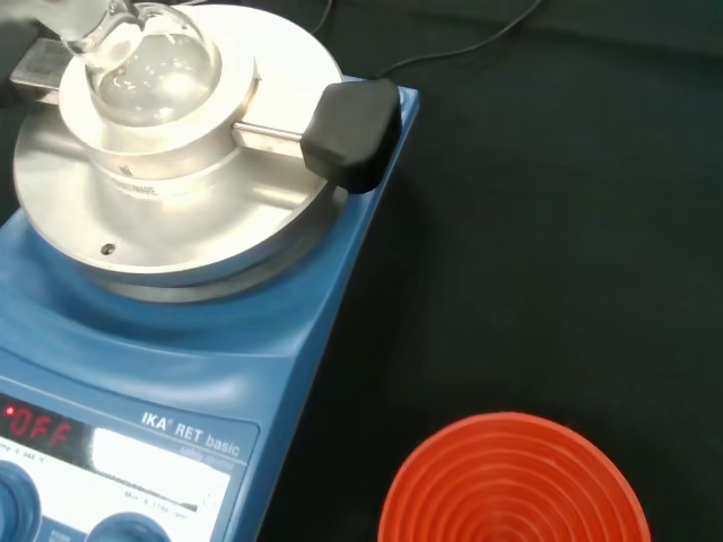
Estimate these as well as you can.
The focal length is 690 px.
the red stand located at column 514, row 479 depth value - 281 mm
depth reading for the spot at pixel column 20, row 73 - 298 mm
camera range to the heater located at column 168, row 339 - 293 mm
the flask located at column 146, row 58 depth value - 263 mm
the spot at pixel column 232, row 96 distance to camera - 271 mm
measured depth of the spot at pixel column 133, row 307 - 300 mm
